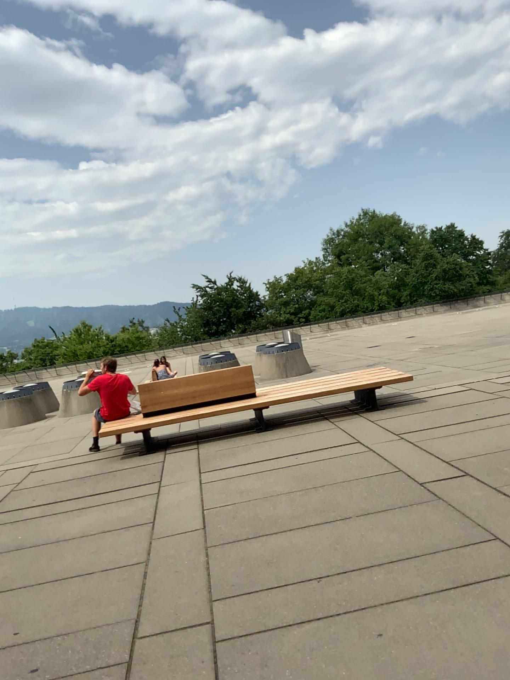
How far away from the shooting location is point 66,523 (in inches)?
184

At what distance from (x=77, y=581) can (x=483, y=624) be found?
242 centimetres

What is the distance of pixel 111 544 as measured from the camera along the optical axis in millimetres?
4090

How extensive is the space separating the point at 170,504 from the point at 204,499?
0.29 metres

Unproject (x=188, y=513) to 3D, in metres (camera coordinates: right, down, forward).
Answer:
(-0.54, 1.40, 4.51)

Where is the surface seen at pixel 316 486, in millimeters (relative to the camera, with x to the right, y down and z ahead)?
(498, 1228, 4676)

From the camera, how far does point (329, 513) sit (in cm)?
405

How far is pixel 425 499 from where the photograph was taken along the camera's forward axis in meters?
4.02

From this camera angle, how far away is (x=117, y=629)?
2928mm

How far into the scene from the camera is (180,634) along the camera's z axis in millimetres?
2785

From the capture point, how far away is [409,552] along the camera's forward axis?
3.27 metres

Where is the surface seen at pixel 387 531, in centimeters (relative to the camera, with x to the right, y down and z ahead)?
(84, 123, 360)

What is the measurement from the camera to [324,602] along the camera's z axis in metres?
2.87

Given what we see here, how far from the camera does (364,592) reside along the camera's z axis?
2.91 meters
